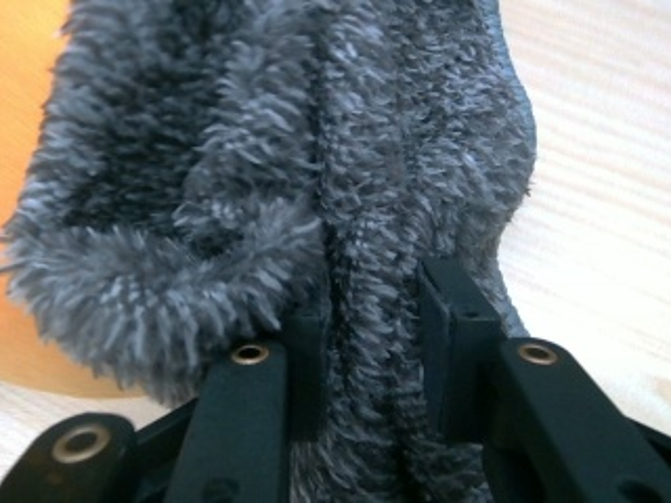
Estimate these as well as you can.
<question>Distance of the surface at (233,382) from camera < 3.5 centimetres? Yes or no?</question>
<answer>no</answer>
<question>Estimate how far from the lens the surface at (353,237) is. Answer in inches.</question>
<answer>3.7 inches</answer>
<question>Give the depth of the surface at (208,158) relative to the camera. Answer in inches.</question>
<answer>3.6 inches</answer>
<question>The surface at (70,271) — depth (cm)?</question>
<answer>7.9 centimetres</answer>
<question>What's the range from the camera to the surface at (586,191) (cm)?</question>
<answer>21.1 centimetres</answer>
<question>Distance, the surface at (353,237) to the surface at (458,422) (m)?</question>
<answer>0.040 metres</answer>
